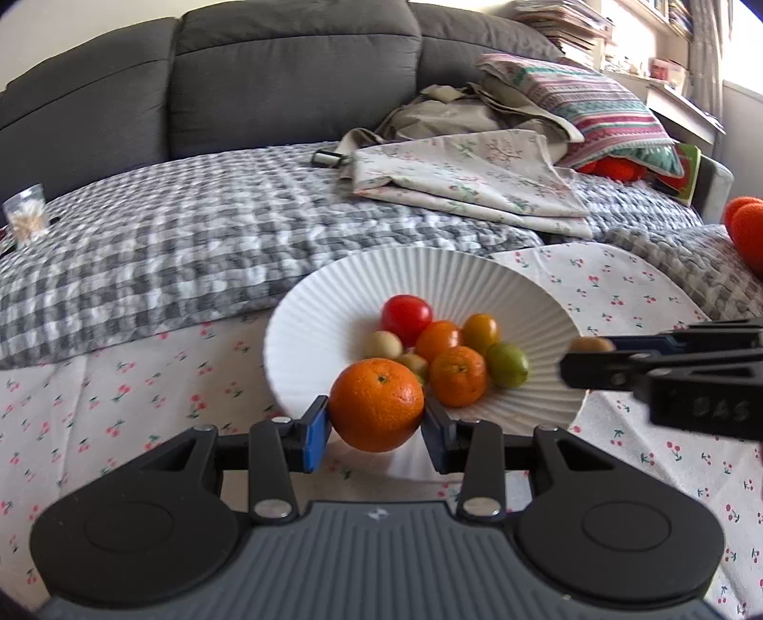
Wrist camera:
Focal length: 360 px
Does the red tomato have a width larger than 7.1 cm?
nope
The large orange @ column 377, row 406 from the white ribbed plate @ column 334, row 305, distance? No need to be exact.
15 cm
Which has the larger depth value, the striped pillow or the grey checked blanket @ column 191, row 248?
the striped pillow
